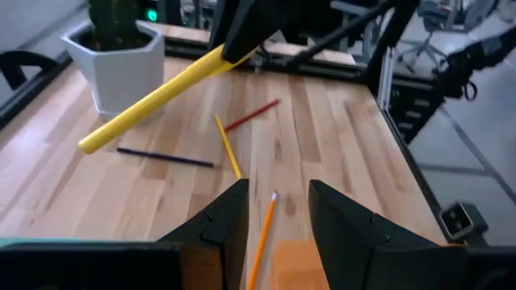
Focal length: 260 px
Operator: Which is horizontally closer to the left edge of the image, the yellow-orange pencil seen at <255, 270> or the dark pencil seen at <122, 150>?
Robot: the dark pencil
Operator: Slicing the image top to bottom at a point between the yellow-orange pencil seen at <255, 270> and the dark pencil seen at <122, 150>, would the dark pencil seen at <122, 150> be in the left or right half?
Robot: left
